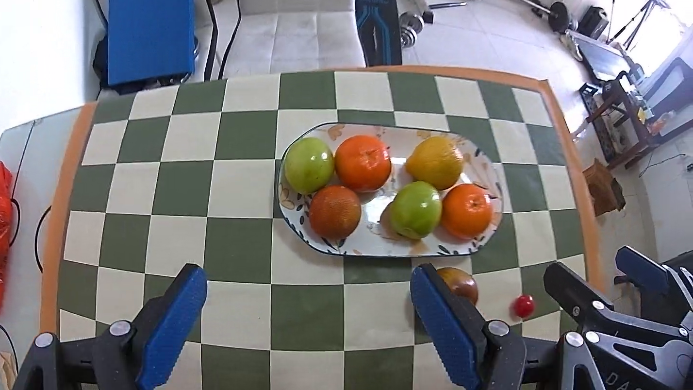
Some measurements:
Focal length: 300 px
Suppose the reddish orange seen at (x=362, y=162) is to be moved into the small red tomato seen at (x=524, y=303)'s column of the photo. Is the needed shift toward the left? -> no
Suppose a gust pushed the reddish orange seen at (x=362, y=162) leftward in the camera's view. Would that bring it nearer to the small red tomato seen at (x=524, y=303) side to side? -> no
